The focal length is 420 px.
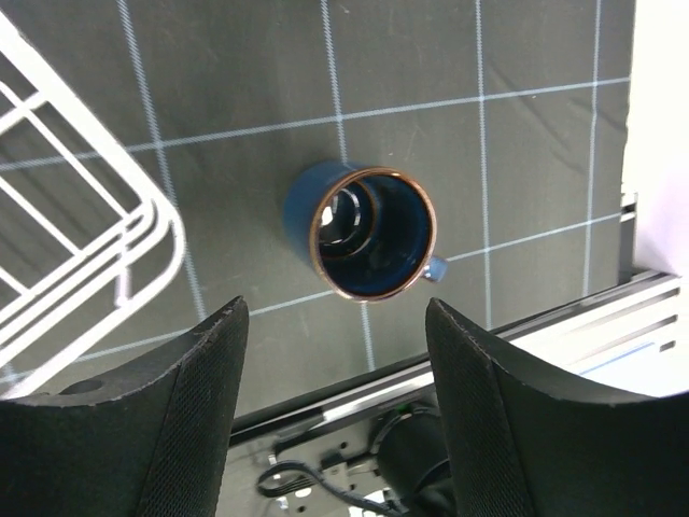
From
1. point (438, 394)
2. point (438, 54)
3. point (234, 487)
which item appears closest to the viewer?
point (438, 394)

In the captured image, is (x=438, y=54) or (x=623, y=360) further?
(x=623, y=360)

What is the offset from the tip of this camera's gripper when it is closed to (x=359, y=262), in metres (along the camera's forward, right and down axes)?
(0.090, 0.011, -0.017)

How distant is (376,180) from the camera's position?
21.2 cm

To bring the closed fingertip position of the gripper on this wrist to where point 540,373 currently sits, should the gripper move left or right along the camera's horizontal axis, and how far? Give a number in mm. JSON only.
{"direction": "right", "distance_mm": 43}

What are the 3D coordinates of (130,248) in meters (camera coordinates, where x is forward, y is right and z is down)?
(0.232, -0.119, -0.007)

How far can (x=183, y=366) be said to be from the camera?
0.089 metres

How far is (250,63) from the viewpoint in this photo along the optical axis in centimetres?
23.1

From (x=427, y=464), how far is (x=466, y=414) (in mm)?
186

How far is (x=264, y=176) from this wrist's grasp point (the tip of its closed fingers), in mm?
129

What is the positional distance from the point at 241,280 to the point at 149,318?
0.188 ft

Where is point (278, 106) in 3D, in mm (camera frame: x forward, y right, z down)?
(242, -38, -89)

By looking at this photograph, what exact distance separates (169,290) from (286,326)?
77 mm

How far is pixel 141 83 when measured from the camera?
216mm

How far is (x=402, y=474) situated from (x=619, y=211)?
0.929ft

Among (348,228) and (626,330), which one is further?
(626,330)

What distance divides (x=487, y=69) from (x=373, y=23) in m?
0.087

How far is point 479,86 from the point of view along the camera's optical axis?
28.3cm

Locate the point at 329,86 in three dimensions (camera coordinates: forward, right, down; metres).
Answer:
(0.249, -0.009, -0.103)

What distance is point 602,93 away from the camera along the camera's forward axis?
321 mm

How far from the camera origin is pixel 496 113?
29.3 cm

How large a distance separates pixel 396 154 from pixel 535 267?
158mm

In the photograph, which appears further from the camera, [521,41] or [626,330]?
[626,330]

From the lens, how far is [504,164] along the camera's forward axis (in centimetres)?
30.6

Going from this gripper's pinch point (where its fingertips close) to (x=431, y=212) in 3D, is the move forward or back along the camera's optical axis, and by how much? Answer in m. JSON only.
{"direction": "forward", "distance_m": 0.053}

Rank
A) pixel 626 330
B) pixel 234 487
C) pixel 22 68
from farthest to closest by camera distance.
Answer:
pixel 626 330
pixel 234 487
pixel 22 68

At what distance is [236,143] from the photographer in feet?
0.784
